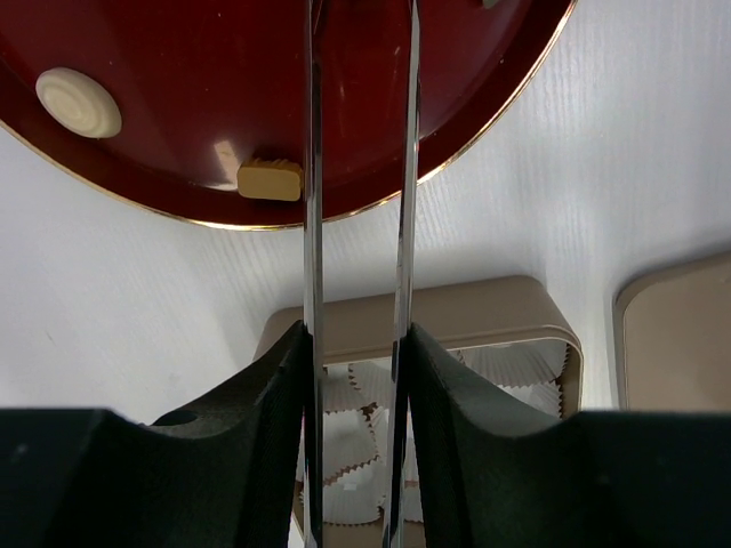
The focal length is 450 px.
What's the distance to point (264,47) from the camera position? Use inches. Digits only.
8.3
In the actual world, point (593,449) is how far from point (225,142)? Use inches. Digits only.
9.2
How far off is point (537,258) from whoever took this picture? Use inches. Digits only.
10.5
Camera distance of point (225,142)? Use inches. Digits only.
9.2
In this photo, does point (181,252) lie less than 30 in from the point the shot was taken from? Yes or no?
Yes
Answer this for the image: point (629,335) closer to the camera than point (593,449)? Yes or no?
No
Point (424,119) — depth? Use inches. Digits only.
8.9
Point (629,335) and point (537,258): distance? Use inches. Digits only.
3.4
